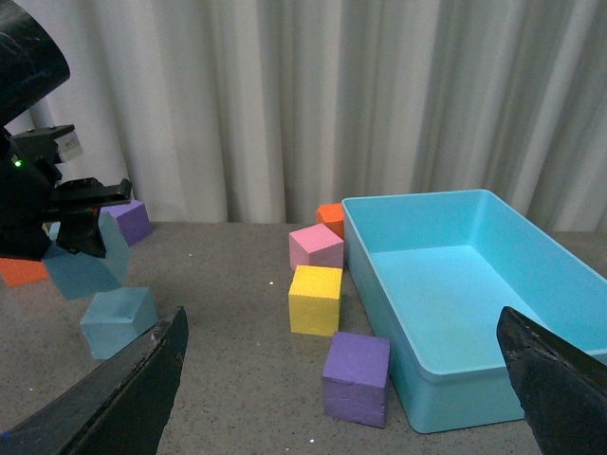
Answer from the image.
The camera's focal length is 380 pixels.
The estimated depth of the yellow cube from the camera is 44 cm.
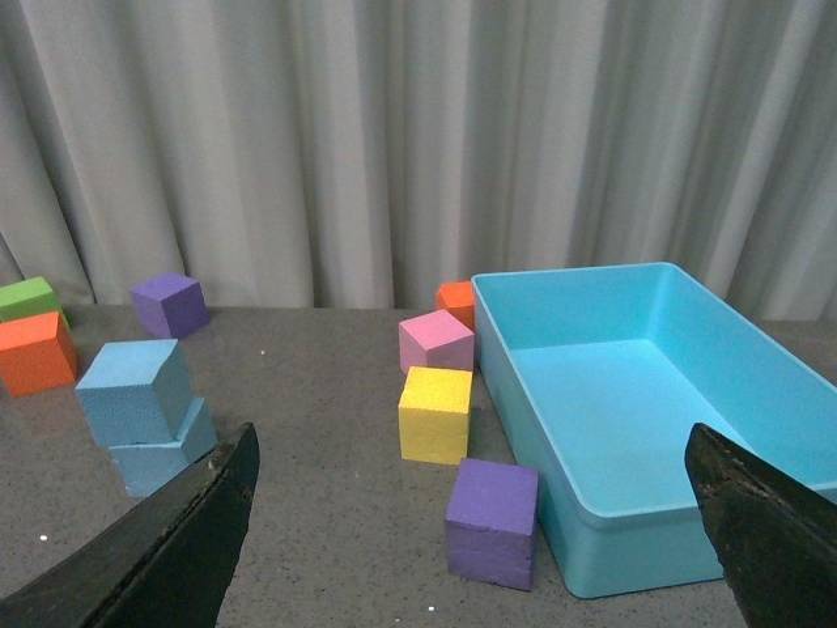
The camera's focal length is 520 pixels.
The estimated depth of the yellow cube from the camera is 44 cm.
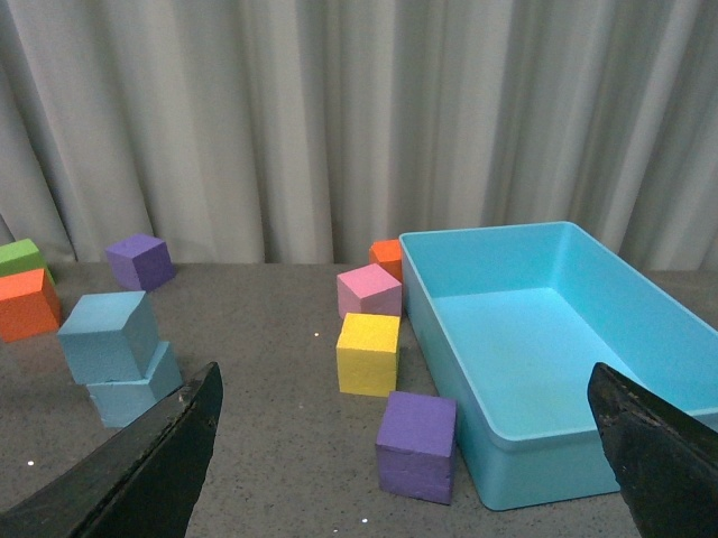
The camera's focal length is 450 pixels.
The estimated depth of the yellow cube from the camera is 44 cm.
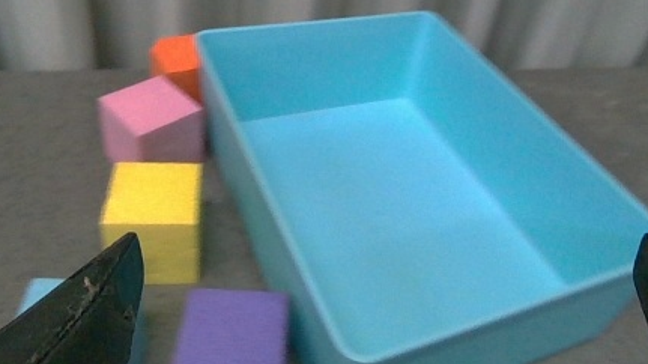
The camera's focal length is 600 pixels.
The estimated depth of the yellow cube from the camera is 40 cm.
